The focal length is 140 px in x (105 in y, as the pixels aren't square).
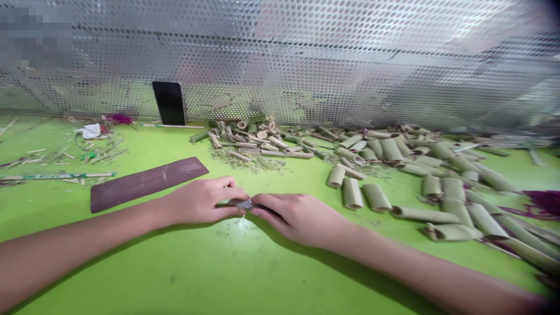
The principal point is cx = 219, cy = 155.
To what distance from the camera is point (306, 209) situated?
190mm

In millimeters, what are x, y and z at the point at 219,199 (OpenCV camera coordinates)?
(0, 86, 205)

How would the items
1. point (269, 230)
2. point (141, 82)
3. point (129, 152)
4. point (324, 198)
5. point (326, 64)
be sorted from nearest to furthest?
point (269, 230), point (324, 198), point (129, 152), point (326, 64), point (141, 82)

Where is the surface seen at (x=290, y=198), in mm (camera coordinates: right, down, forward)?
(107, 87, 209)

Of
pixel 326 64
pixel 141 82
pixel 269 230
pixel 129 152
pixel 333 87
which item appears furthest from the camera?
pixel 141 82

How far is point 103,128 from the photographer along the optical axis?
0.414 meters

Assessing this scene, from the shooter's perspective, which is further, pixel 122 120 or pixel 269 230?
pixel 122 120

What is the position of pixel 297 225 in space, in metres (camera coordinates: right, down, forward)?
(0.103, 0.124, 0.183)

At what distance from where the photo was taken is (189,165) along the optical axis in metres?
0.330

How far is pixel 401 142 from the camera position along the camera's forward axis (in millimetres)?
374

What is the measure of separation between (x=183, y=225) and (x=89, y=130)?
0.412m

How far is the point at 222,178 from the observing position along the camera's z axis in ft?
0.784

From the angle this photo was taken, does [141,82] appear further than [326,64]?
Yes

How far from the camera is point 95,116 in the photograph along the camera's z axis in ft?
1.530

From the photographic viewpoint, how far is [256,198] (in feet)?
0.749

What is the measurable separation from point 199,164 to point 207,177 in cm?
5.0

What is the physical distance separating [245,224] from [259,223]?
23 millimetres

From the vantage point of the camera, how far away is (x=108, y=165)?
0.312 meters

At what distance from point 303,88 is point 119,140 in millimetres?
610

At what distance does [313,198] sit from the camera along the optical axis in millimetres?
213

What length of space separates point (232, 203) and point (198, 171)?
0.118 metres

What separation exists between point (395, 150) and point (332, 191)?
0.250 meters

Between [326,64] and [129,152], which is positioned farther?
[326,64]
